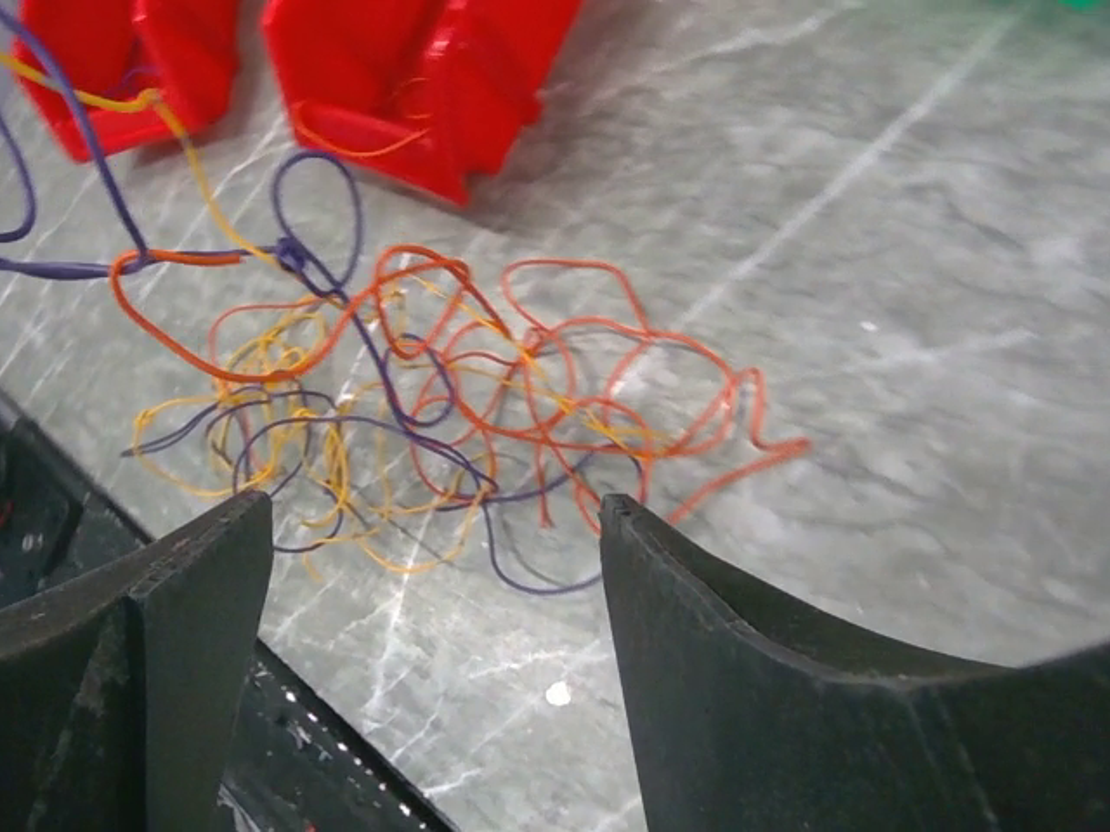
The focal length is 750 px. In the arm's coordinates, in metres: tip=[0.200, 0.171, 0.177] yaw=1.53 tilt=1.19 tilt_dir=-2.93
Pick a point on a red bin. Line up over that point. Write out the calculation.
Red bin: pixel (394, 94)
Going straight down, the gripper lands at: (678, 552)
Error right in the image ≈ -0.133 m
Error up in the image ≈ 0.250 m
Image right, in the arm's axes = (cos(yaw), sin(yaw)) = (cos(1.53), sin(1.53)) = (0.041, 0.999)
Image up, in the arm's axes = (-sin(yaw), cos(yaw)) = (-0.999, 0.041)
Move = error right · image right + error up · image up = -0.133 · (0.041, 0.999) + 0.250 · (-0.999, 0.041) = (-0.255, -0.123) m
Target = tip + move = (0.200, 0.171) + (-0.255, -0.123) = (-0.055, 0.048) m
Length of the move = √((-0.255)² + (-0.123)²) = 0.283 m
Already lined up (within 0.02 m)? 0.283 ≥ 0.02, so no
